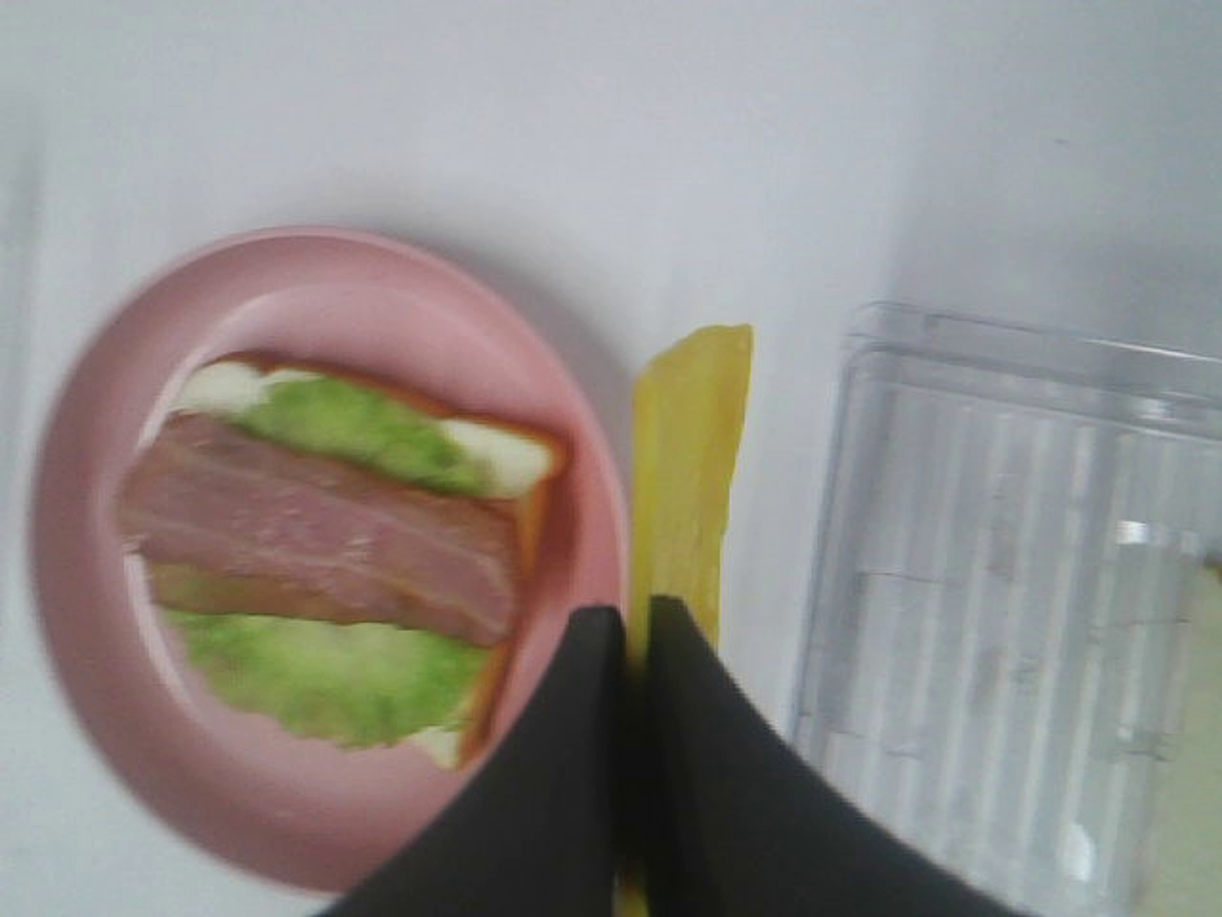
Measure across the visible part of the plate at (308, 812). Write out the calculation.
True span: about 20.0 cm
Edges: (107, 759), (506, 303)
Span in the image = sqrt((506 - 107)^2 + (759 - 303)^2) = 606 px
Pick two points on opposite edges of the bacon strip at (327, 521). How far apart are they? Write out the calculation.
True span: about 5.1 cm
Edges: (299, 615), (345, 464)
Span in the image = sqrt((345 - 299)^2 + (615 - 464)^2) = 158 px
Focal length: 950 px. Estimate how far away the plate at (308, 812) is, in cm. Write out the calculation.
Depth = focal length * true span / span in the image = 950 * 20.0 / 606 = 31.4 cm
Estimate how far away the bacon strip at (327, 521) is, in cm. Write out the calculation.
Depth = focal length * true span / span in the image = 950 * 5.1 / 158 = 30.7 cm
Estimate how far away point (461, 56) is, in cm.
31.7
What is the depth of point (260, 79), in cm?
33.0
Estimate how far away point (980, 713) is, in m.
0.288
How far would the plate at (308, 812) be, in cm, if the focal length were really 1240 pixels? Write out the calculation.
Depth = focal length * true span / span in the image = 1240 * 20.0 / 606 = 40.9 cm
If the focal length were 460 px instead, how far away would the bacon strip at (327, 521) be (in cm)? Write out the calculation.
Depth = focal length * true span / span in the image = 460 * 5.1 / 158 = 14.8 cm
